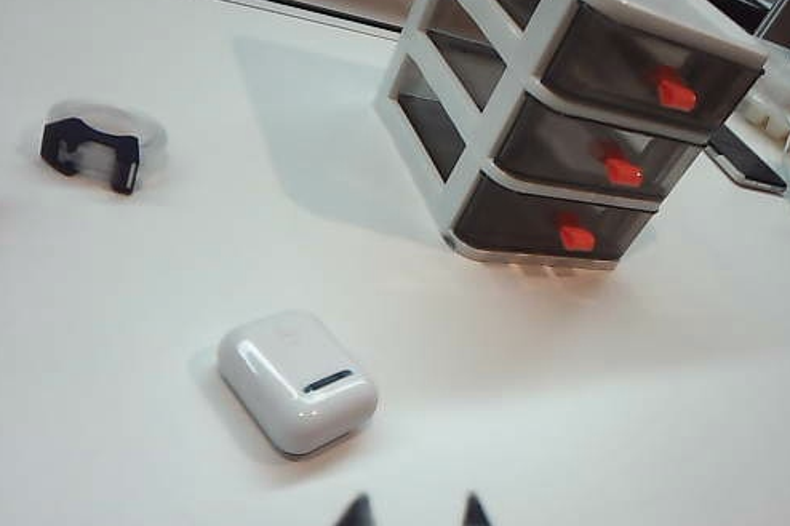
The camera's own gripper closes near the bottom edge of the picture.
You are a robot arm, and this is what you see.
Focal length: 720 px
The small black clip sits 12 inches from the camera.
Lining my fingers up with the small black clip takes a sideways move of 7 inches to the left.
The remaining forward travel before the fingers are even with the drawer @ column 499, row 219 is 11 inches.
